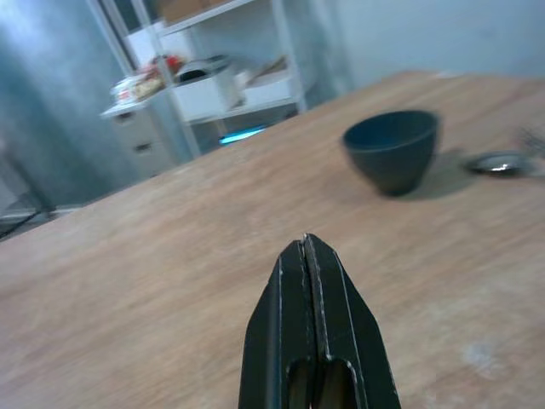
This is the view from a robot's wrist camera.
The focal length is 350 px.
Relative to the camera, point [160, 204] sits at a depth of 0.541 metres.
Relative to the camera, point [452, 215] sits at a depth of 0.298 metres.
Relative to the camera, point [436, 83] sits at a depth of 0.593 metres.
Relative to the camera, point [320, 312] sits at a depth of 0.072 metres.
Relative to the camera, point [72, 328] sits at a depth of 0.343 metres.
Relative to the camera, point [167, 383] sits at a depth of 0.249 metres.
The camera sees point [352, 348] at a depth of 0.066 metres.
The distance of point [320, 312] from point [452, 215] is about 0.268 metres.
